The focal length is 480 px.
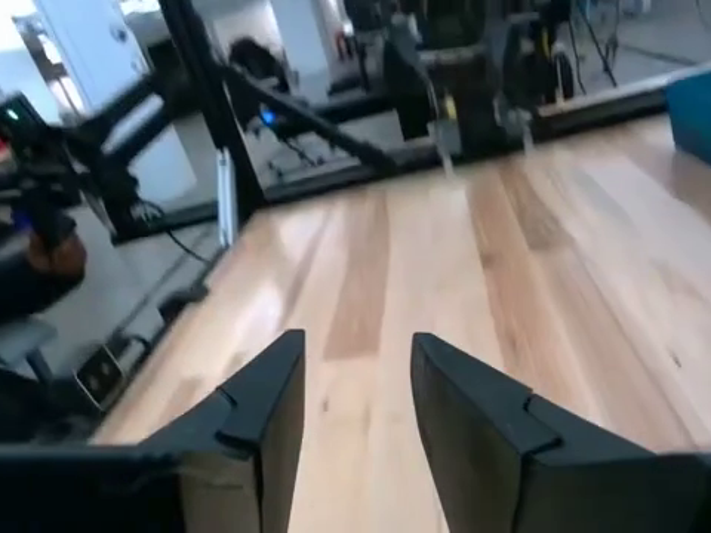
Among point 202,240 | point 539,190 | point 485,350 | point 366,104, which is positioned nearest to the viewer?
point 485,350

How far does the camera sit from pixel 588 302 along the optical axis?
0.359m

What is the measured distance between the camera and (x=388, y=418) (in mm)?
309

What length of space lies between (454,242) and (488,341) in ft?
0.544

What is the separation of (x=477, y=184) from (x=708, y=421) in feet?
1.320

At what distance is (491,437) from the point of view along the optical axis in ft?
0.225

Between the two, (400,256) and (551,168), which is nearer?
(400,256)

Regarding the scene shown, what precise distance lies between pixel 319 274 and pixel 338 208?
18.9 cm

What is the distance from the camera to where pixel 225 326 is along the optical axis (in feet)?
1.539

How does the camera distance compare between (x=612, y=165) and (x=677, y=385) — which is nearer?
(x=677, y=385)

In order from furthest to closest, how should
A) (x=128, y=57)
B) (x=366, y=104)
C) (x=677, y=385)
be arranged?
1. (x=128, y=57)
2. (x=366, y=104)
3. (x=677, y=385)

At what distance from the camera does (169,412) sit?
37.0 cm

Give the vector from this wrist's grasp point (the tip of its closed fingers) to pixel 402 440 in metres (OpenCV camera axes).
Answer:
(0.026, 0.085, 0.181)

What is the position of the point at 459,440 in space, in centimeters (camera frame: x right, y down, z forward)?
(1.7, 2.8, 7.9)

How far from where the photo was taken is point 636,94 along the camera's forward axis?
69.7 centimetres

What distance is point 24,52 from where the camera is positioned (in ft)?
11.830

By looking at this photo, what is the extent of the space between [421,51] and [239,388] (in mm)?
508

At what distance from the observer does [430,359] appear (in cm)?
9.1

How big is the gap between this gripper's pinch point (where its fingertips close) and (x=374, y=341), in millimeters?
279

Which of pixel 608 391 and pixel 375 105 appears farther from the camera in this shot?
pixel 375 105

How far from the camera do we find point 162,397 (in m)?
0.390

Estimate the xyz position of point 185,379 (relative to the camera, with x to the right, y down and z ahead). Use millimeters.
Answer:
(-146, 98, 403)

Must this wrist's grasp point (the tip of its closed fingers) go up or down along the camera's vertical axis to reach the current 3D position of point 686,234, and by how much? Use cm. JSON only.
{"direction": "up", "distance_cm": 4.4}

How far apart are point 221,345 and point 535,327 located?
0.873 feet

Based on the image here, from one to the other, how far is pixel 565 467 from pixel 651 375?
28.0 centimetres

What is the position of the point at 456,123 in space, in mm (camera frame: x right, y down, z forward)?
(140, -200, 689)

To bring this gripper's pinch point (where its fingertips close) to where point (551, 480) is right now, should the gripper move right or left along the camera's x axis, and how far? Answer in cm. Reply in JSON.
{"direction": "right", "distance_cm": 2.1}
